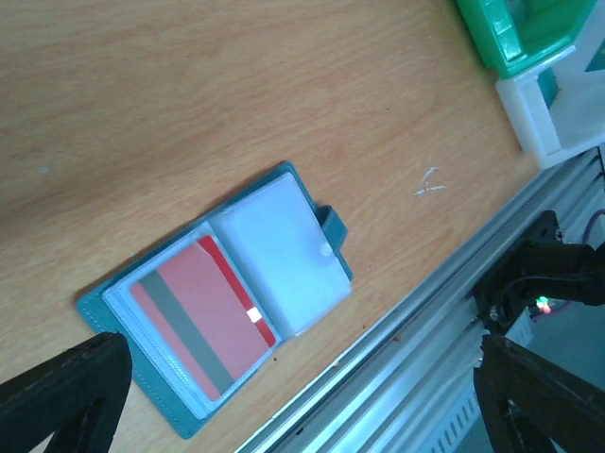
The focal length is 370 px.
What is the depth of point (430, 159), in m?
0.35
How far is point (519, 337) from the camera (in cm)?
42.6
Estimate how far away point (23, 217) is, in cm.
17.8
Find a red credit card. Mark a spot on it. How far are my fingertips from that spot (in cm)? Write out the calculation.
Where the fingertips would meet: pixel (302, 354), depth ≈ 9.5 cm
Red credit card: pixel (194, 297), depth ≈ 21.3 cm
Forward = object depth − fingertip depth = 21.3 − 9.5 = 11.8 cm
Right of the fingertips ≈ -6.1 cm
Down from the fingertips ≈ 0.9 cm
Distance = √(forward² + right² + down²) = √(11.8² + (-6.1)² + 0.9²) = 13.3 cm
